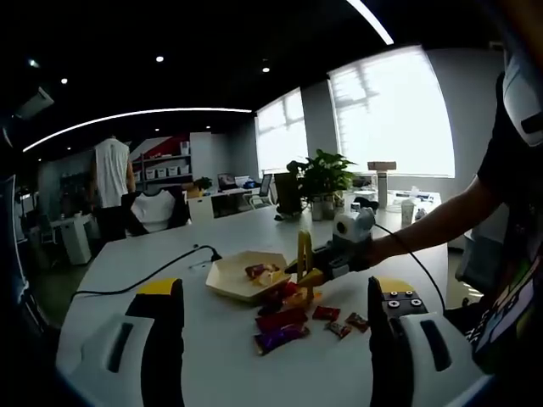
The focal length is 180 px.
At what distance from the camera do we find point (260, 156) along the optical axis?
420.4 centimetres

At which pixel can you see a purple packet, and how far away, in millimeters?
(277, 338), 209 millimeters

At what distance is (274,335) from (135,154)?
5.415 meters

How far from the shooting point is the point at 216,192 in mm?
3101

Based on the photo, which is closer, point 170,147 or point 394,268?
point 394,268

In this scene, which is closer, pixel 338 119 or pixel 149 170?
pixel 338 119

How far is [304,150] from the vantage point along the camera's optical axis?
312.3 centimetres

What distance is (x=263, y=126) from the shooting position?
393.4cm

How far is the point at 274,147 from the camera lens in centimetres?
376.4

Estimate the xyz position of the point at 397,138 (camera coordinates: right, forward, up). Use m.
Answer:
(1.523, 1.774, 0.794)

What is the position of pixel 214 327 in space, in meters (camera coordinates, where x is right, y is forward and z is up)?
(-0.112, 0.246, -0.226)

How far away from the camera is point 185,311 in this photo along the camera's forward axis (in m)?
0.280

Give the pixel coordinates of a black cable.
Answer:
(165, 267)

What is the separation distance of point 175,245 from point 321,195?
2.355ft

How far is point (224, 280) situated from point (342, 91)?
9.334ft

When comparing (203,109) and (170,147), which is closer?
(203,109)

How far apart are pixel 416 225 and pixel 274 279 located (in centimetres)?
33.7

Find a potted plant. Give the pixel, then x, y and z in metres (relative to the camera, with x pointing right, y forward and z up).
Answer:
(320, 175), at (0.219, 0.876, 0.129)

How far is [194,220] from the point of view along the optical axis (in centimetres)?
258.7

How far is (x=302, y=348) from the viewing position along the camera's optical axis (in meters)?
0.196
